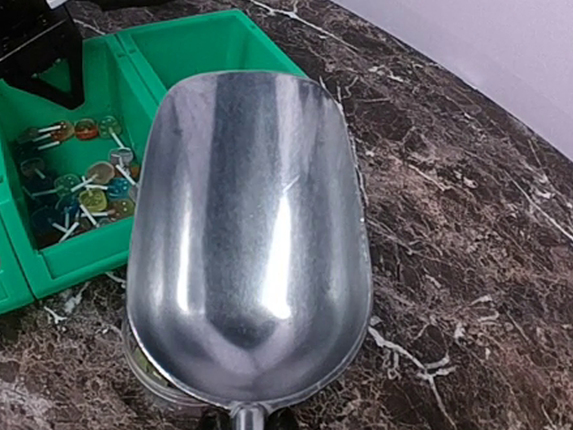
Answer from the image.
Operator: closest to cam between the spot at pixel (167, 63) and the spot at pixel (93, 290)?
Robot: The spot at pixel (93, 290) is closer.
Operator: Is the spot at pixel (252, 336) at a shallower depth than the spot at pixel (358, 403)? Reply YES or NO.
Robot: YES
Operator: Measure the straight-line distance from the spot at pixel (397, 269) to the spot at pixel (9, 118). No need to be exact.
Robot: I get 345 mm.
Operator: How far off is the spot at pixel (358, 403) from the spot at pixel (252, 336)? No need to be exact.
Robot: Roughly 213 mm in a straight line.
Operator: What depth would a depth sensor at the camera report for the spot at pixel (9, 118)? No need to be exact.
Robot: Around 318 mm.
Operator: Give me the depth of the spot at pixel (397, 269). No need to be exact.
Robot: 351 mm from the camera.
